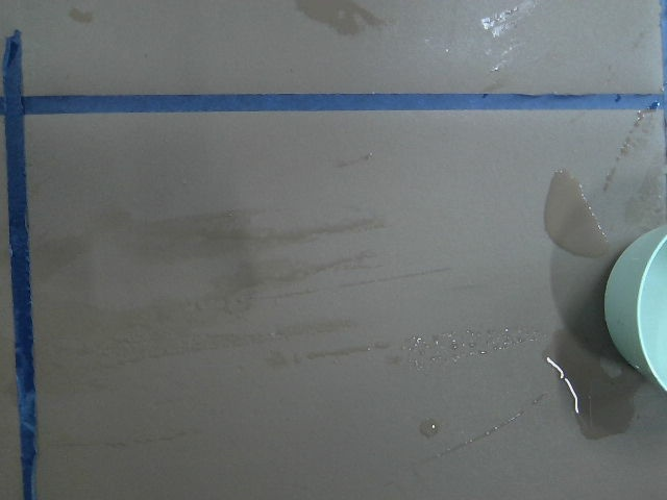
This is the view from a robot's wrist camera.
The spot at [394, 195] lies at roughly 0.29 m from the camera.
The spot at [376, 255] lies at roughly 0.29 m from the camera.
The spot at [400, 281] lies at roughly 0.29 m from the camera.
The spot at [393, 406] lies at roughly 0.29 m from the camera.
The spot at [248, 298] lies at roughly 0.28 m from the camera.
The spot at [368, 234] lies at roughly 0.29 m from the camera.
